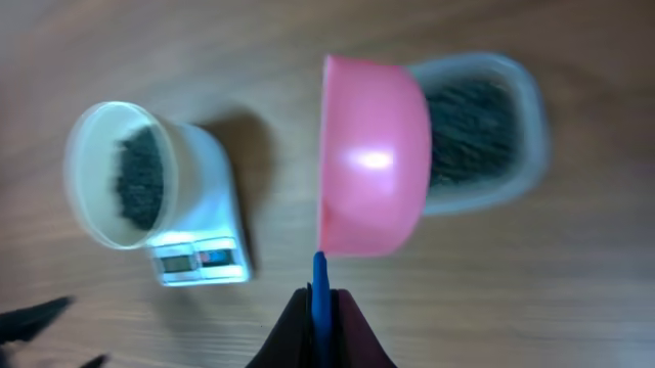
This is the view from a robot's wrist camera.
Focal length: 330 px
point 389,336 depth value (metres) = 0.373
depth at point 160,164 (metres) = 0.420
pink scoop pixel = 374,153
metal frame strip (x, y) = Not in view.
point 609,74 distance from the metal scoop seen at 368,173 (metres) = Not in view.
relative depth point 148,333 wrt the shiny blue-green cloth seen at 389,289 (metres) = Shiny blue-green cloth not found.
